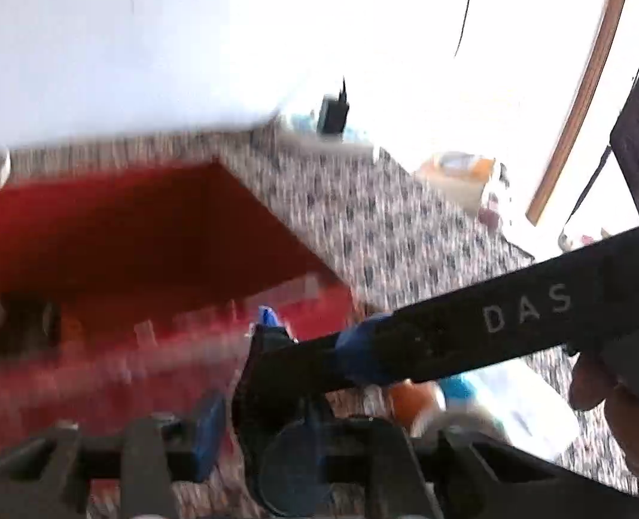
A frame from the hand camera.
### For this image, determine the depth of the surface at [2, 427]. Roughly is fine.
150 millimetres

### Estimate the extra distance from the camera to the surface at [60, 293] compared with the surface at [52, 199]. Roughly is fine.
50 millimetres

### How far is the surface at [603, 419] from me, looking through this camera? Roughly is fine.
386 millimetres

